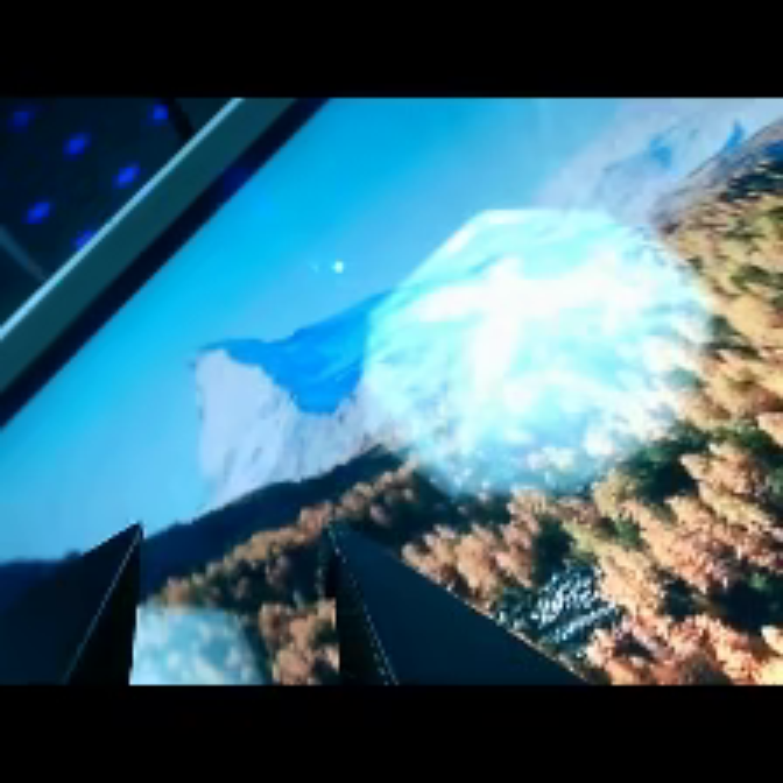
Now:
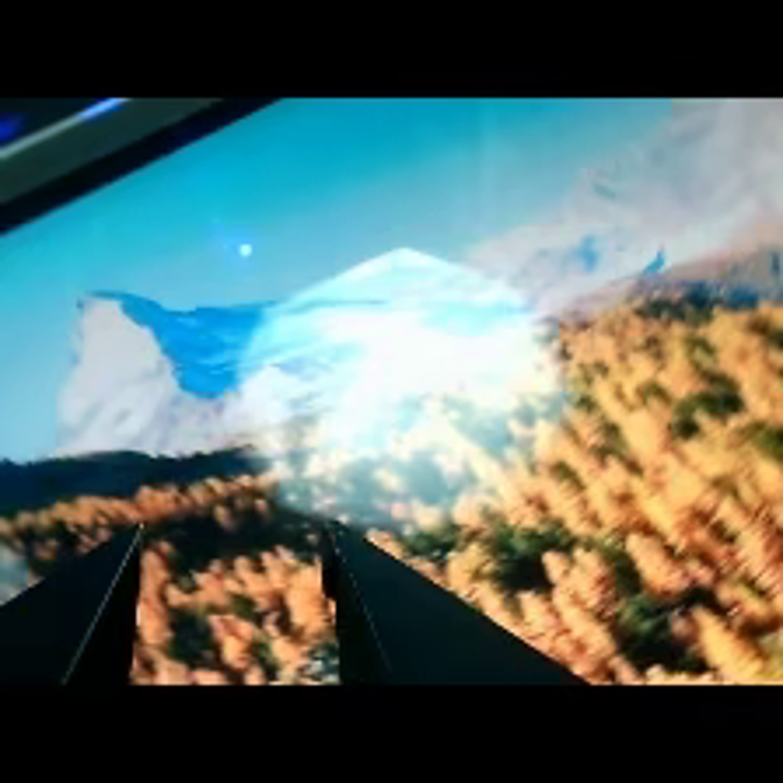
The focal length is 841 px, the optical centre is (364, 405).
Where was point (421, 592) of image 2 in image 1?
on the gripper
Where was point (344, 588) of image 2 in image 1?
on the gripper
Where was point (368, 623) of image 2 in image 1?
on the gripper
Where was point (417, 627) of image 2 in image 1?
on the gripper
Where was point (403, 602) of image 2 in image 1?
on the gripper
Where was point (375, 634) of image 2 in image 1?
on the gripper
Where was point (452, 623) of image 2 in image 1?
on the gripper
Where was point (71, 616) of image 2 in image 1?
on the gripper
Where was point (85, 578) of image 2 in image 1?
on the gripper
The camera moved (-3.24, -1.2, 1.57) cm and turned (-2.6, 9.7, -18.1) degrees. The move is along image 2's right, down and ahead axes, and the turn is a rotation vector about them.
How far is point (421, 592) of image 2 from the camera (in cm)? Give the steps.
Match in image 1: it moves with the camera, so can't triangulate
Depth by eye: about 12.8 cm
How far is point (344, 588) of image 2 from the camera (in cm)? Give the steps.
Match in image 1: it moves with the camera, so can't triangulate
Depth by eye: about 14.2 cm
